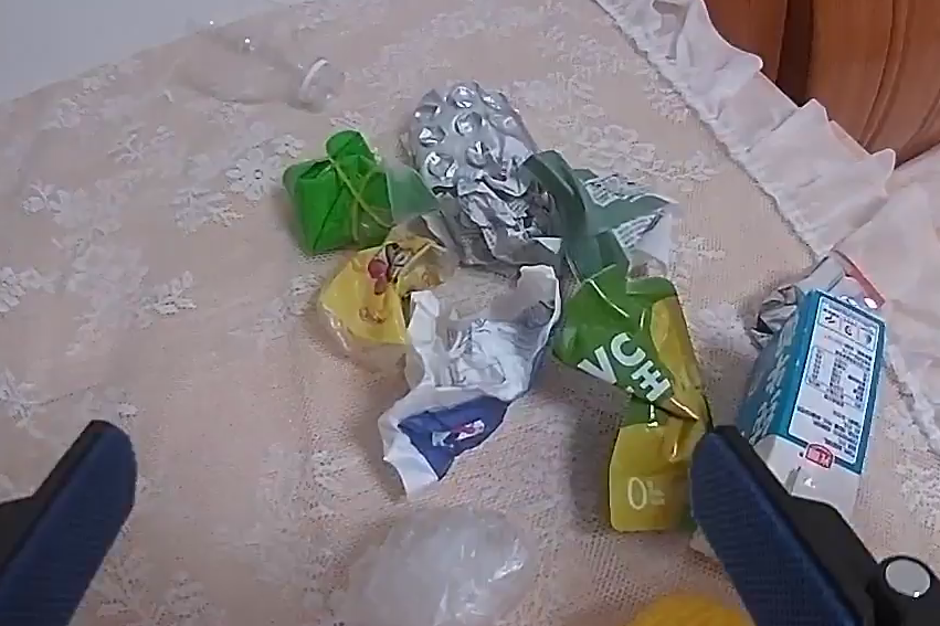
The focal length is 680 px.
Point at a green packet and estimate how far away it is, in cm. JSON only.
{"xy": [351, 197], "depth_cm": 34.1}
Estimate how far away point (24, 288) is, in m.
0.36
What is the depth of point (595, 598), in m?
0.24
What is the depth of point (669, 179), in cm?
38.5
